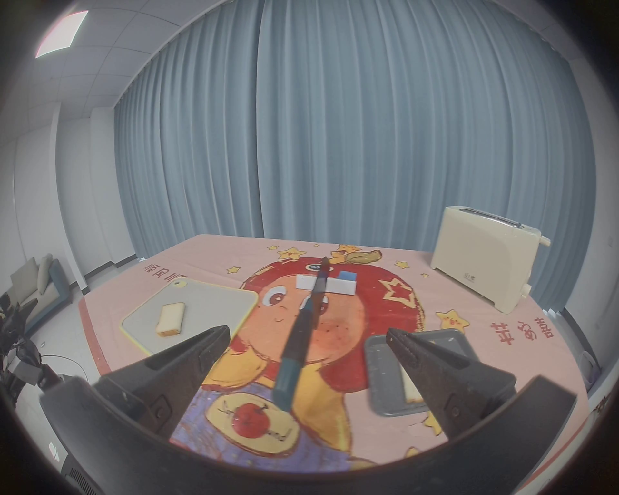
Prompt: Compute the depth of the surface at <257, 127> in camera coordinates. I need it in centimetres.
Response: 87.7 cm.

Prompt: Compute the depth of the surface at <201, 341> in camera coordinates. I need it in centimetres.
Response: 6.7 cm.

Prompt: Compute the depth of the surface at <426, 155> in camera coordinates. I need it in centimetres.
Response: 73.6 cm.

Prompt: Compute the depth of the surface at <342, 137> in camera coordinates. I need it in centimetres.
Response: 82.8 cm.

Prompt: Compute the depth of the surface at <419, 323> in camera coordinates. I need it in centimetres.
Response: 22.5 cm.

Prompt: Compute the depth of the surface at <360, 98> in camera coordinates. I need it in centimetres.
Response: 69.5 cm.

Prompt: what is distance of the surface at <242, 345> to the camera
I need it in centimetres.
Response: 21.1 cm.

